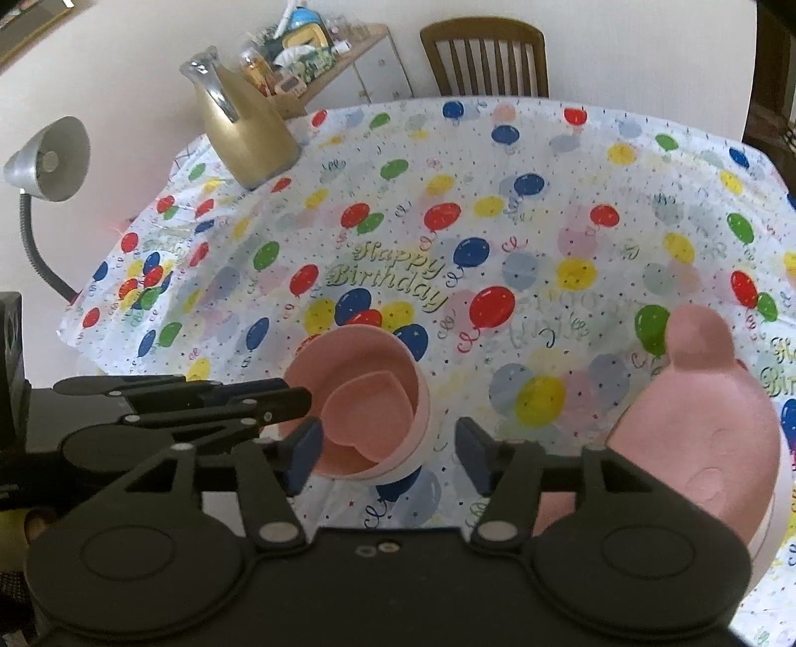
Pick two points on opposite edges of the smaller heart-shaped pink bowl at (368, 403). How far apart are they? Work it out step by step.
True span ≈ 6.4 cm
Edge pixels: (351, 447), (388, 372)
Span in the image = √((388 − 351)² + (447 − 372)²) = 84 px
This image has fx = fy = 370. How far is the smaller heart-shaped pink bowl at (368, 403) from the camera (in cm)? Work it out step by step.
Distance from the camera = focal length × true span / span in the image = 370 × 6.4 / 84 = 28.2 cm
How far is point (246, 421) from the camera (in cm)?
14.9
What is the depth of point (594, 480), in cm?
6.8
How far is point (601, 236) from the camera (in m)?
0.350
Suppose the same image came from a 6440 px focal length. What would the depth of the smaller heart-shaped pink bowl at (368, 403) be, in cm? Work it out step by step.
Distance from the camera = focal length × true span / span in the image = 6440 × 6.4 / 84 = 490.7 cm
